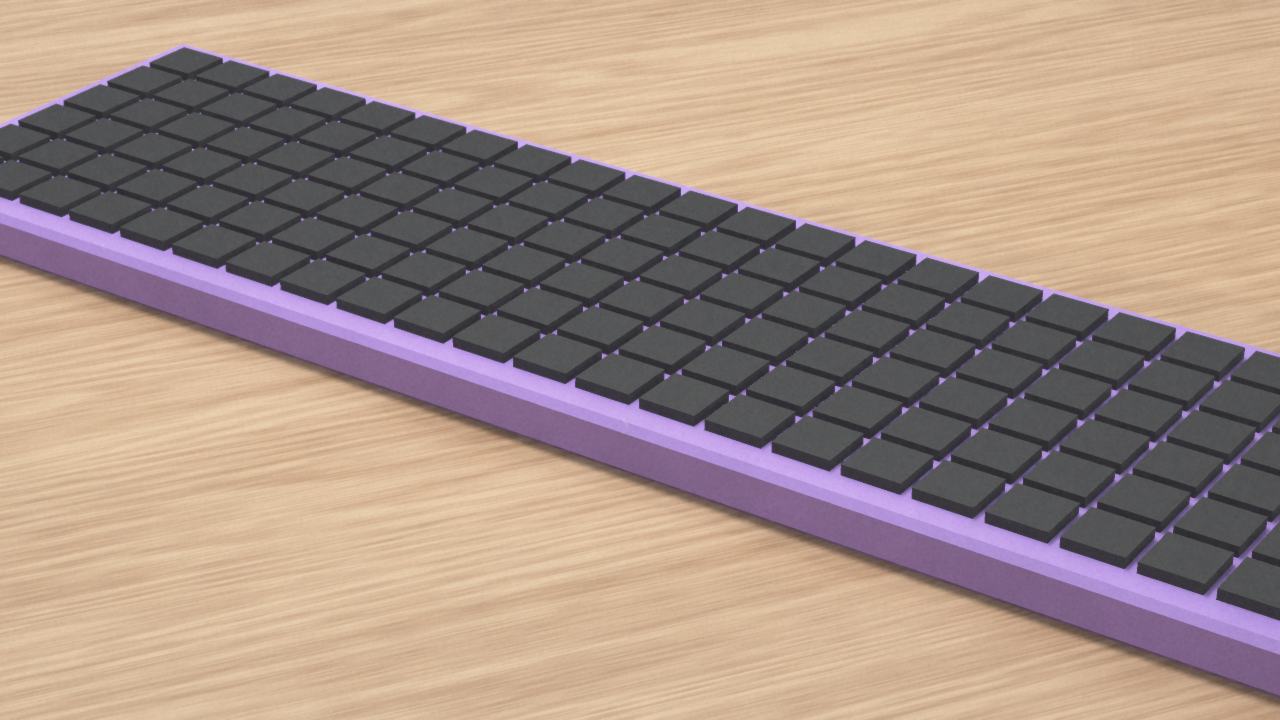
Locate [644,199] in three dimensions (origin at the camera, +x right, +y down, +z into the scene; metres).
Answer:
(0.001, -0.045, 0.801)

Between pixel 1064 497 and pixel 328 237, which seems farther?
pixel 328 237

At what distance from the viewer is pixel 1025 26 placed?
973 millimetres

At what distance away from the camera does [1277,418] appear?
698mm

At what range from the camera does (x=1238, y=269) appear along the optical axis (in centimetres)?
80.5

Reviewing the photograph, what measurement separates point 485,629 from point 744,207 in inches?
8.18

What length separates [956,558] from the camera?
0.649 meters

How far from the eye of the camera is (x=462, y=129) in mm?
845

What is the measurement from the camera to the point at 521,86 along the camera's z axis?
0.919m

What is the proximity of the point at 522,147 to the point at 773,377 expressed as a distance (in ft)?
0.515

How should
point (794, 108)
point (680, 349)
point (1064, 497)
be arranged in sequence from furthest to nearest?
point (794, 108), point (680, 349), point (1064, 497)

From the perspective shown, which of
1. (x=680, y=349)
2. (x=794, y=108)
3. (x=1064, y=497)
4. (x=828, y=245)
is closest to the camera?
(x=1064, y=497)

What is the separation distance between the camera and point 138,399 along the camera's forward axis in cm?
72.9

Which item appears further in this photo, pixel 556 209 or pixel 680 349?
pixel 556 209

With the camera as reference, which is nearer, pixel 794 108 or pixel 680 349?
pixel 680 349

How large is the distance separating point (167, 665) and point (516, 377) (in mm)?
131

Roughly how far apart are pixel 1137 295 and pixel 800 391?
0.441 ft

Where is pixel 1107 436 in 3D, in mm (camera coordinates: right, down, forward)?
(112, 18, 683)

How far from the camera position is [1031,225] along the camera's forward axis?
0.830m

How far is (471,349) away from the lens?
72.3cm

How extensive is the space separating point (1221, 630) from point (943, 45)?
378 millimetres

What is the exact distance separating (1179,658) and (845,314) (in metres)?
0.157

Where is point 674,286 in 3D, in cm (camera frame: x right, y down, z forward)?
(0.9, -1.9, 75.3)
